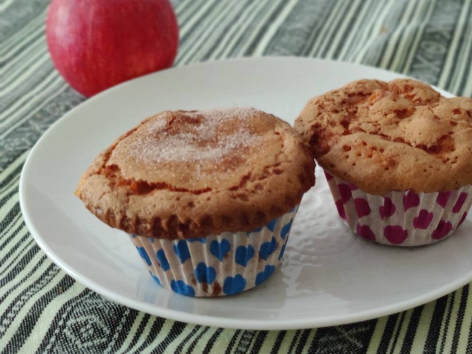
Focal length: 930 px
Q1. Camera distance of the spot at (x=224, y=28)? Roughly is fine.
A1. Estimated at 23 in.

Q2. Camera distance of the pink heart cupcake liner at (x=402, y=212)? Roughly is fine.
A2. Estimated at 14 in.

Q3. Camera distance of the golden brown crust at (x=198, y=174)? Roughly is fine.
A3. Estimated at 13 in.

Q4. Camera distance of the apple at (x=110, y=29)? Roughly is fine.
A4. Estimated at 19 in.

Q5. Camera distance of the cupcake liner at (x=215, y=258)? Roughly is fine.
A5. Estimated at 13 in.

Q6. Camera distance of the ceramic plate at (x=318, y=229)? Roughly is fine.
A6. Estimated at 15 in.

